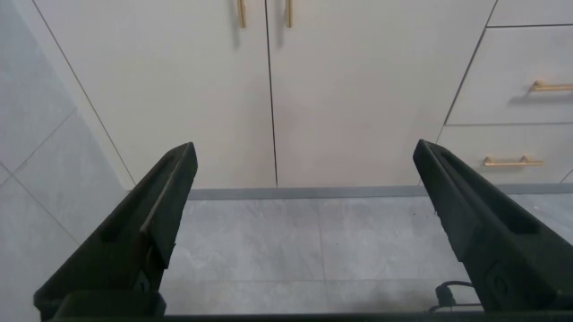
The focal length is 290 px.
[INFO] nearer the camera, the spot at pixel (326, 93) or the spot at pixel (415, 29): spot at pixel (415, 29)
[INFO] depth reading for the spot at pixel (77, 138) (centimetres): 65.4
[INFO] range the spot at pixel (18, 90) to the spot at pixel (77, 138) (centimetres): 16.2
